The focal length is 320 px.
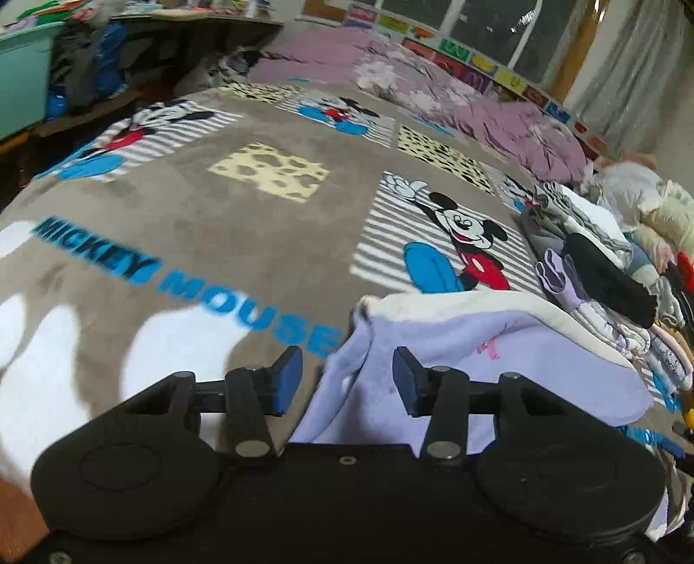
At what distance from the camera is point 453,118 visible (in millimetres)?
1192

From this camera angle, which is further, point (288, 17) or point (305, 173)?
point (288, 17)

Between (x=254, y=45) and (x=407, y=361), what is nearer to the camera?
(x=407, y=361)

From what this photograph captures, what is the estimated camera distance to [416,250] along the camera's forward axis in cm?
38.7

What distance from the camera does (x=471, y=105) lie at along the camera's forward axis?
1225 millimetres

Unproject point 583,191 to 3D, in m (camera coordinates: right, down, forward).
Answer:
(1.104, -0.412, 1.184)

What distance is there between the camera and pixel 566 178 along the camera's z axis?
3.907ft

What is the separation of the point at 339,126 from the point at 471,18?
4.245ft

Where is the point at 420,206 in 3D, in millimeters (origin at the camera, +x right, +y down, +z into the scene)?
(111, -112, 482)

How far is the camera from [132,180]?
0.299 metres

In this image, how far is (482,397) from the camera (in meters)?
0.086

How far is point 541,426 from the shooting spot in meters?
0.061

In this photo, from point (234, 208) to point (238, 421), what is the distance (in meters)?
0.295

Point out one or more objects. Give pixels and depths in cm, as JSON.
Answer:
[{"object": "rumpled purple quilt", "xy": [455, 96], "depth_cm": 123.5}, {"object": "folded lavender garment", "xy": [499, 347], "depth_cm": 29.3}, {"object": "brown cartoon-print blanket", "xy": [217, 225], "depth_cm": 29.4}]

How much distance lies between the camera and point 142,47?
73.6 centimetres

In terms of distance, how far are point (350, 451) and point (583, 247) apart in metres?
0.529

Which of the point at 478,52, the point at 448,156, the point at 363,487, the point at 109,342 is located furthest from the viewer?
the point at 478,52

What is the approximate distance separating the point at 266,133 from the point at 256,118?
0.086m
